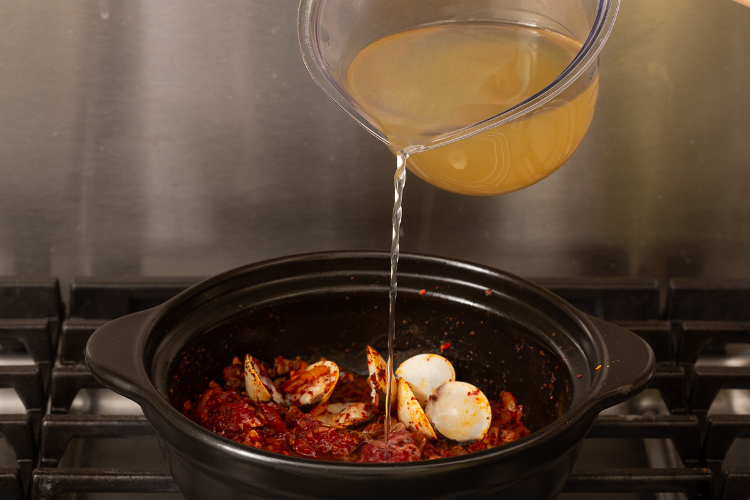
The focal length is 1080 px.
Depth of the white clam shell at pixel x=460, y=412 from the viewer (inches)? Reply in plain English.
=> That's 23.1 inches.
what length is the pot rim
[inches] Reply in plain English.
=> Roughly 9.6 inches.
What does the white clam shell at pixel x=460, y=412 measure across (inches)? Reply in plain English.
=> Approximately 1.4 inches.
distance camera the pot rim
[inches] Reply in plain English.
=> Somewhere near 17.5 inches.
